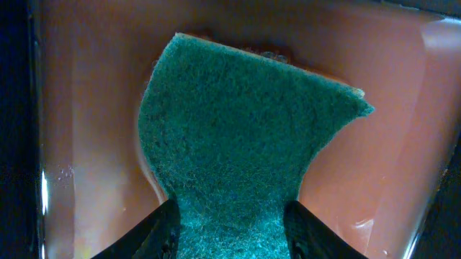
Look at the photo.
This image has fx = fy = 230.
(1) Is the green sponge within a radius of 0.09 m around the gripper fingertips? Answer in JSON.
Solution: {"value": true}
